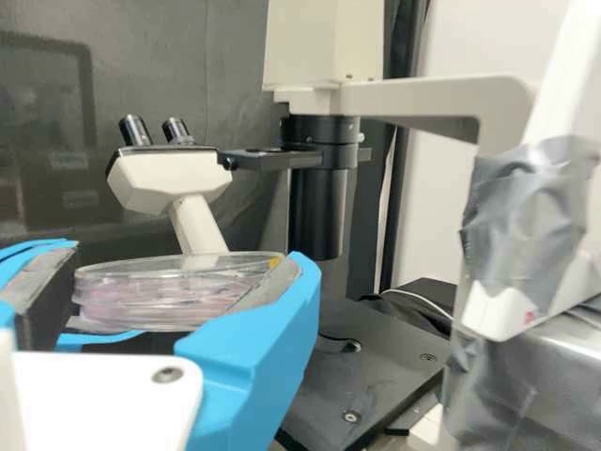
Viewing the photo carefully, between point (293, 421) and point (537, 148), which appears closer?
point (537, 148)

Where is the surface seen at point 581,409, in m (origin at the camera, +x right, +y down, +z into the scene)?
(0.120, 0.079, 0.180)

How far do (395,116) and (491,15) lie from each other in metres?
0.77

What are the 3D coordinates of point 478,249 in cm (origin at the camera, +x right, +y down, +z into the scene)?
(8.4, 1.2, 20.2)

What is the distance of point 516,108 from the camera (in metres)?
0.20

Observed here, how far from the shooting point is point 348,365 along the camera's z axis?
1.034 ft

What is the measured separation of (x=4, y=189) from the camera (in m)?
0.50

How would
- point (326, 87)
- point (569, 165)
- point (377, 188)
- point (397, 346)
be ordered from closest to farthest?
point (569, 165) < point (326, 87) < point (397, 346) < point (377, 188)

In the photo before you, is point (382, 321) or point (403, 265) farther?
point (403, 265)

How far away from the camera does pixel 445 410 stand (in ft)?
0.80

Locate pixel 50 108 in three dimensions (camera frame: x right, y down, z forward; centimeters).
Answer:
(-30.0, -14.0, 51.1)

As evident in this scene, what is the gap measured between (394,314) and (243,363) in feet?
2.48

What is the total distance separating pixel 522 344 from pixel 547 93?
0.11 m

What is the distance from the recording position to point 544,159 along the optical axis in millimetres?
183

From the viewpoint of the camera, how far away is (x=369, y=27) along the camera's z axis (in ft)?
0.94

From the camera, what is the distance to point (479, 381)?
0.22 metres

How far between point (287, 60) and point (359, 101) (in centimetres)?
6.3

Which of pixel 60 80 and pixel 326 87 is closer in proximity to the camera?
pixel 326 87

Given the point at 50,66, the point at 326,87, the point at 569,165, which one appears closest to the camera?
the point at 569,165

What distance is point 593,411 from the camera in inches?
6.99

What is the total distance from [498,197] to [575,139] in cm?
3.9

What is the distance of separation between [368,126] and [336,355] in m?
0.77

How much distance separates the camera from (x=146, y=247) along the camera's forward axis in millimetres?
643
